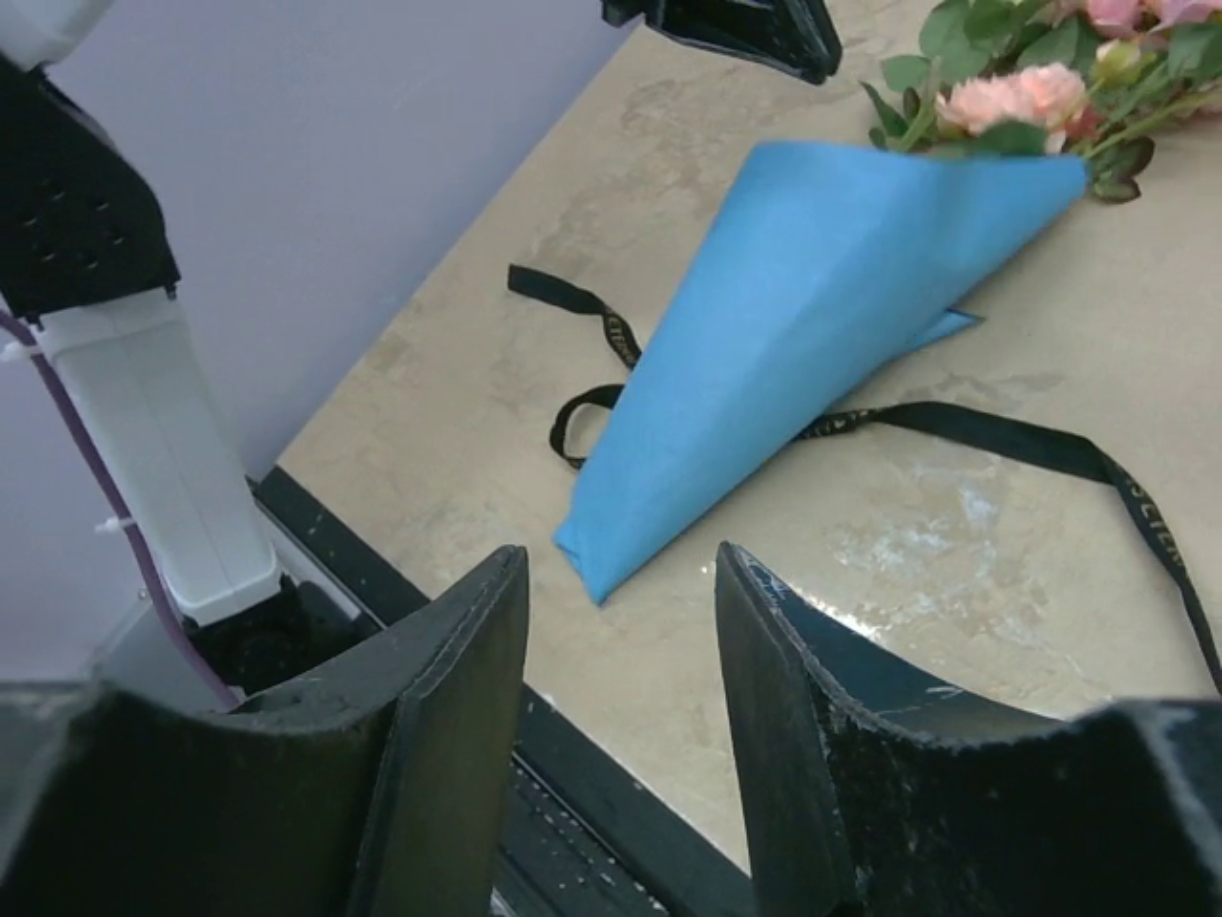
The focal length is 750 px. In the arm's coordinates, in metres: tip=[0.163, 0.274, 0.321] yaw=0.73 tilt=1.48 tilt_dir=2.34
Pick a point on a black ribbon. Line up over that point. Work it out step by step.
Black ribbon: pixel (1054, 449)
Going straight down, the gripper lands at: (878, 812)
Error right in the picture ≈ 0.134 m
Error up in the picture ≈ 0.181 m
Picture right, in the arm's axes = (cos(yaw), sin(yaw)) = (cos(0.73), sin(0.73)) = (0.745, 0.667)
Picture up, in the arm's axes = (-sin(yaw), cos(yaw)) = (-0.667, 0.745)
Move = error right * picture right + error up * picture up = 0.134 * (0.745, 0.667) + 0.181 * (-0.667, 0.745) = (-0.021, 0.224) m
New position = tip + move = (0.163, 0.274) + (-0.021, 0.224) = (0.142, 0.498) m
Length of the move = sqrt((-0.021)^2 + 0.224^2) = 0.225 m
Lined up already (within 0.02 m)? 0.225 >= 0.02, so no
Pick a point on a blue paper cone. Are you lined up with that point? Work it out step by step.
Blue paper cone: pixel (833, 262)
Going straight down, the gripper lands at: (878, 812)
Error right in the picture ≈ 0.043 m (measured in the arm's xy plane; from this camera angle, the point appears left of the landing spot)
Error up in the picture ≈ 0.255 m
Picture right, in the arm's axes = (cos(yaw), sin(yaw)) = (cos(0.73), sin(0.73)) = (0.745, 0.667)
Picture up, in the arm's axes = (-sin(yaw), cos(yaw)) = (-0.667, 0.745)
Move = error right * picture right + error up * picture up = 0.043 * (0.745, 0.667) + 0.255 * (-0.667, 0.745) = (-0.138, 0.219) m
New position = tip + move = (0.163, 0.274) + (-0.138, 0.219) = (0.025, 0.493) m
Length of the move = sqrt((-0.138)^2 + 0.219^2) = 0.259 m
Lined up (within 0.02 m)? 0.259 >= 0.02, so no
